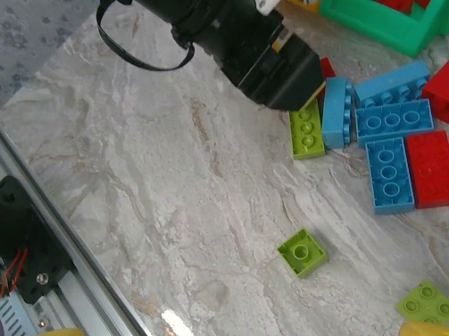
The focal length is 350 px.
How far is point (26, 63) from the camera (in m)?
0.623
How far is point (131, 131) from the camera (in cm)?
45.4
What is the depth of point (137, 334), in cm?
35.2
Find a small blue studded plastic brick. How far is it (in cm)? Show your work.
Location: (400, 85)
Edge pixels: (387, 73), (398, 102)
Size in pixels = √((398 − 387)² + (102 − 73)²) = 31 px
True size ≈ 2.8 cm
Depth = focal length × true size ÷ size in pixels = 350 × 2.8 ÷ 31 = 31.6 cm
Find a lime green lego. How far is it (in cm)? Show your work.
Location: (301, 251)
Edge pixels: (291, 238), (314, 268)
Size in pixels = √((314 − 291)² + (268 − 238)²) = 38 px
True size ≈ 3.4 cm
Depth = focal length × true size ÷ size in pixels = 350 × 3.4 ÷ 38 = 31.3 cm
